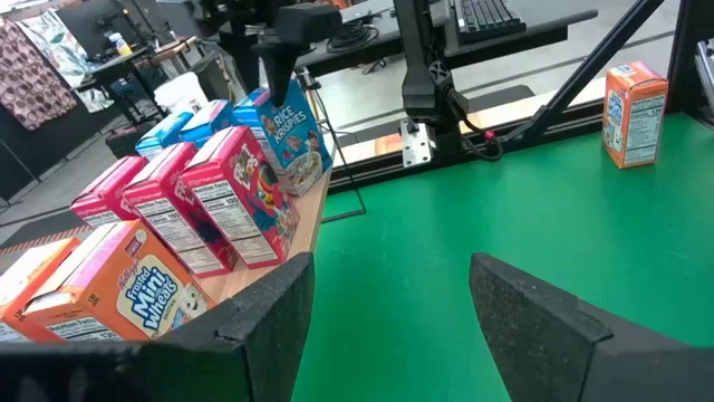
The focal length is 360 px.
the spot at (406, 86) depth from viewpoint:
57 centimetres.
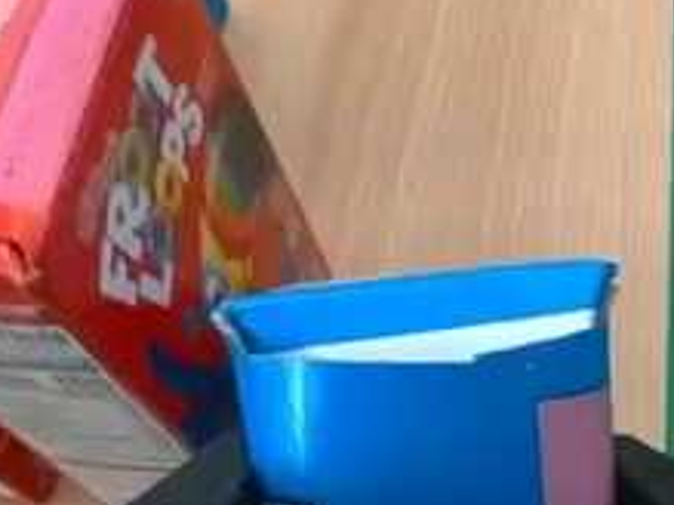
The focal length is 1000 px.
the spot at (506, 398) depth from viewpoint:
9 centimetres.
